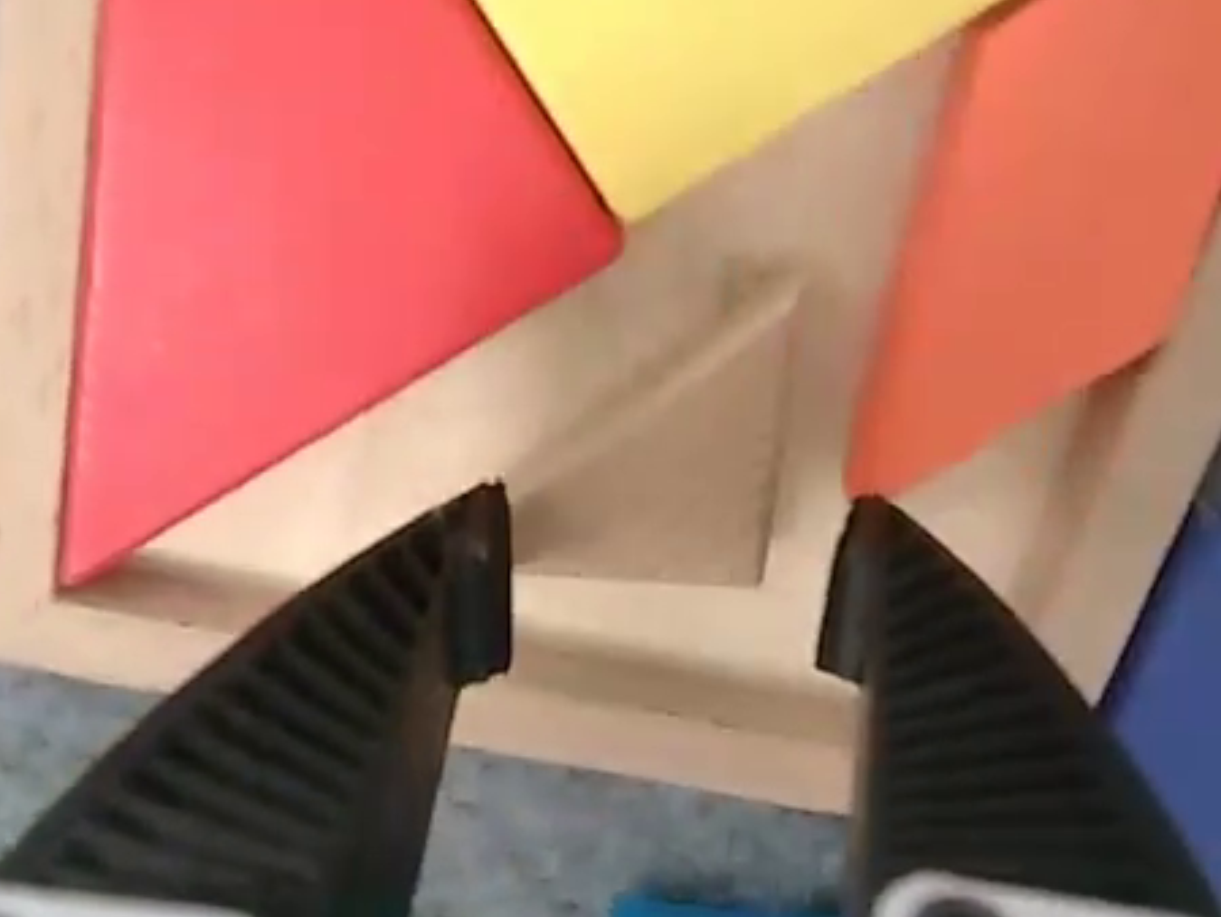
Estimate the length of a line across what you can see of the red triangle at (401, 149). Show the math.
Real size: about 4.4 cm
Edges: (91, 127), (573, 162)
Size in pixels = sqrt((573 - 91)^2 + (162 - 127)^2) = 483 px
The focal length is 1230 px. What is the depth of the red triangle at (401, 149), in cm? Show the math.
Distance = focal length * real size / size in pixels = 1230 * 4.4 / 483 = 11.2 cm
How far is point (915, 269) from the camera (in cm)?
11.8
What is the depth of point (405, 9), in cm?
10.8
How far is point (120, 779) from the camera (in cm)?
8.6
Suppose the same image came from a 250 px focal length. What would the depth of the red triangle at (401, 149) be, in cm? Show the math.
Distance = focal length * real size / size in pixels = 250 * 4.4 / 483 = 2.3 cm
